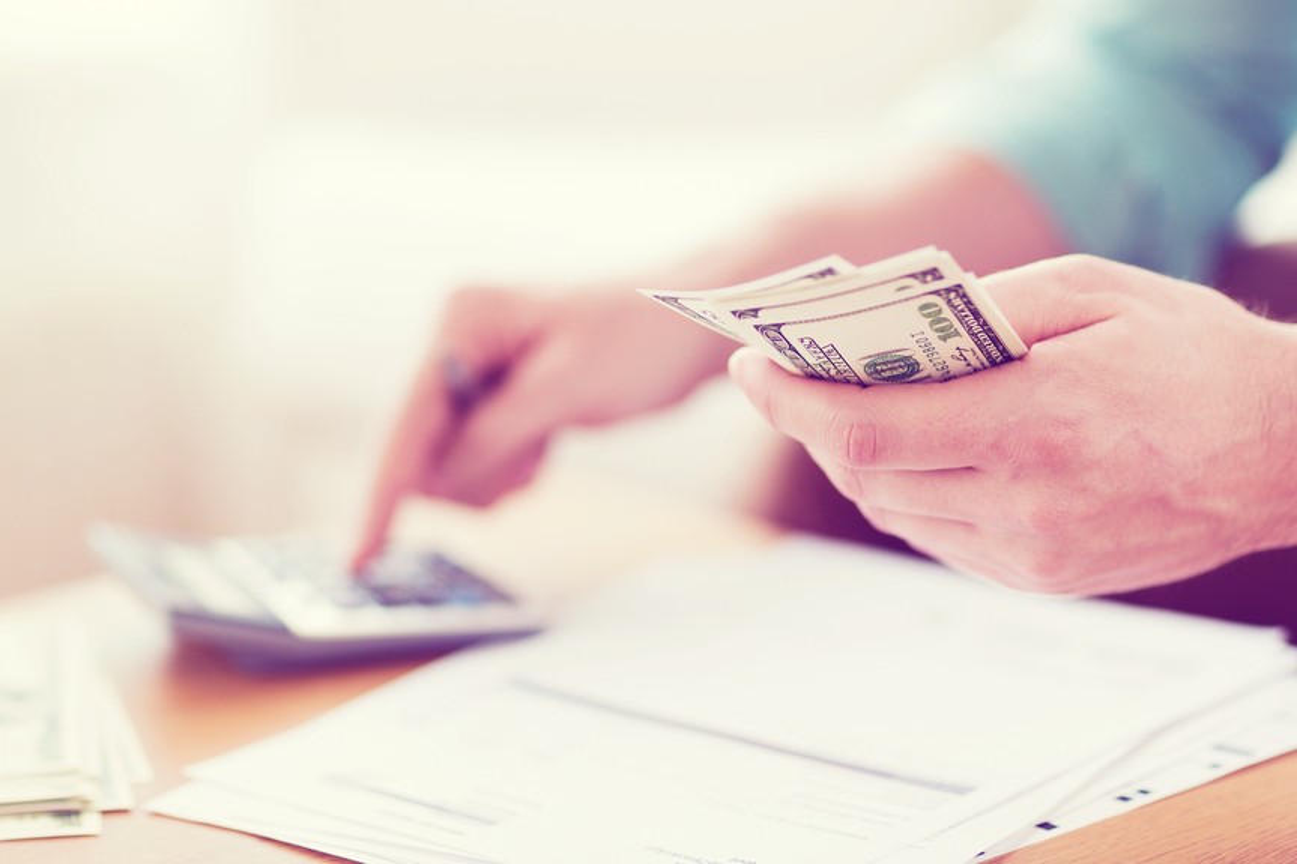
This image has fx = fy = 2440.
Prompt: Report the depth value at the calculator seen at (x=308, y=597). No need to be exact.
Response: 36 inches

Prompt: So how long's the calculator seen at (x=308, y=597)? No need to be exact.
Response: 7 inches

